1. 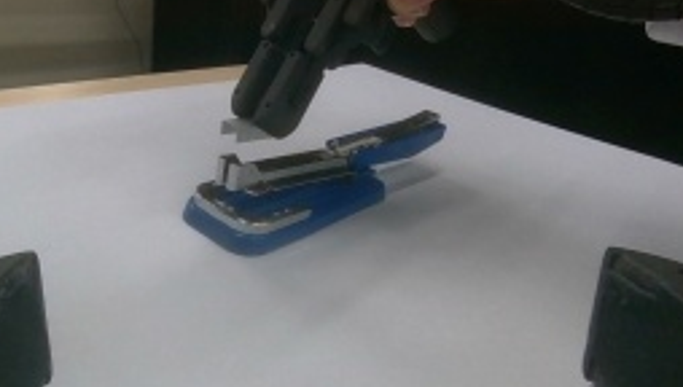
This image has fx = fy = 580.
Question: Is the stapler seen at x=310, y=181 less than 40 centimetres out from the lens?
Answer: Yes

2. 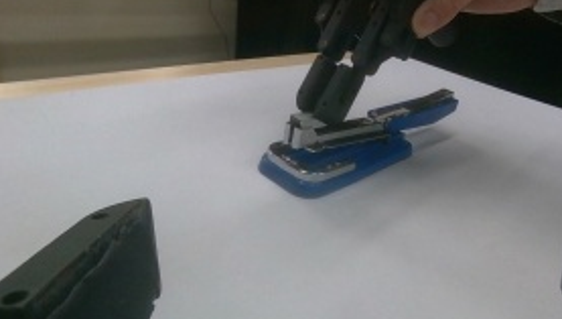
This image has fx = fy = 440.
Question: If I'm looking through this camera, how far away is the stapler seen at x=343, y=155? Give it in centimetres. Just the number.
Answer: 32

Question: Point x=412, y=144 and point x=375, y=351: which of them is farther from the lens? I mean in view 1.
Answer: point x=412, y=144

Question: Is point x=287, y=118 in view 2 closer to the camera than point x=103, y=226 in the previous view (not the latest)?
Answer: No

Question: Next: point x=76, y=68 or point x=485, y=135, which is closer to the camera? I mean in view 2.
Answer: point x=485, y=135

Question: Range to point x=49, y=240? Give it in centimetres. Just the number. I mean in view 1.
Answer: 26

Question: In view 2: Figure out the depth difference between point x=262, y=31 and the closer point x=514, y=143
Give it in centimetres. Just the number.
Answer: 121

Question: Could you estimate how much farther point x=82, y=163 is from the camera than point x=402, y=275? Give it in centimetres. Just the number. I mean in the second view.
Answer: 6

